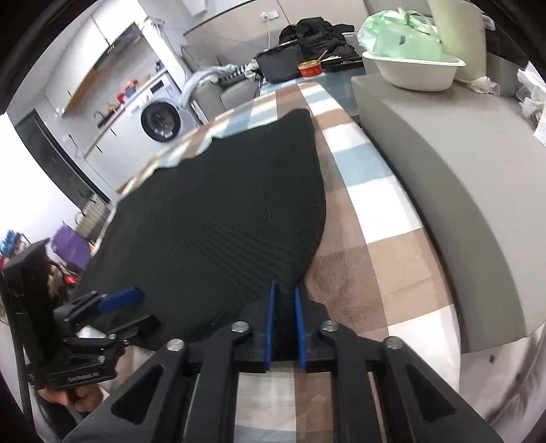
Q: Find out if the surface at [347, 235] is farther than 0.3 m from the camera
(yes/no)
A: No
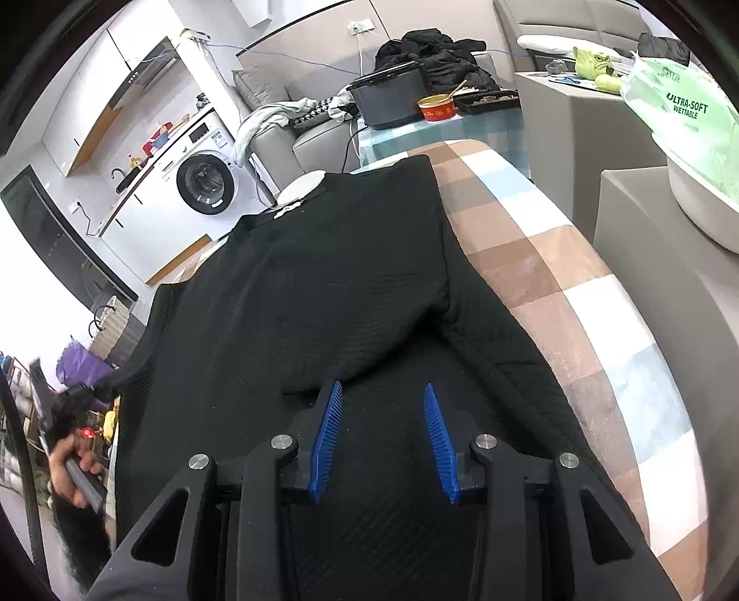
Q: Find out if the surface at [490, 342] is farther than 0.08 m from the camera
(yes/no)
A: Yes
